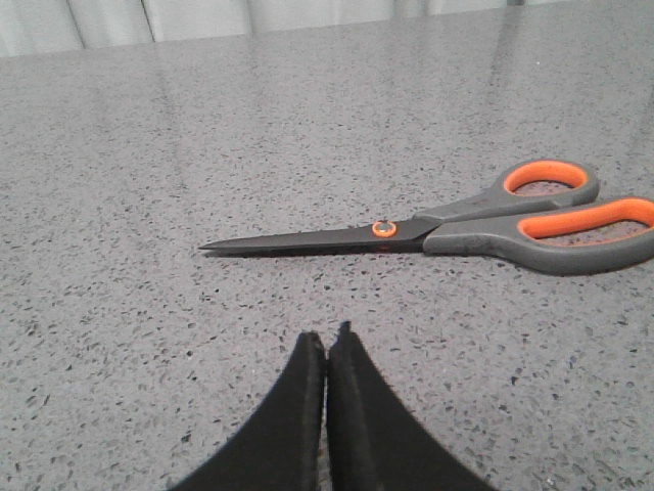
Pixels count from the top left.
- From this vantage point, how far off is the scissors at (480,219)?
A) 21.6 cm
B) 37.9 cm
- A
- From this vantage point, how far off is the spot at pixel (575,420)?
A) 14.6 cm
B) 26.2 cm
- A
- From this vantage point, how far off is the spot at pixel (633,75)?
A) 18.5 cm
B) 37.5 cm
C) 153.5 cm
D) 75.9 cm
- B
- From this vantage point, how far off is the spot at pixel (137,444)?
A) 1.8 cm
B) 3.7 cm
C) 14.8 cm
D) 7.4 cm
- C
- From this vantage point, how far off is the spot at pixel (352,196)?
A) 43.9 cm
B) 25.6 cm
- B
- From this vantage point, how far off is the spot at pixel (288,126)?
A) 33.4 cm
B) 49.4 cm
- A
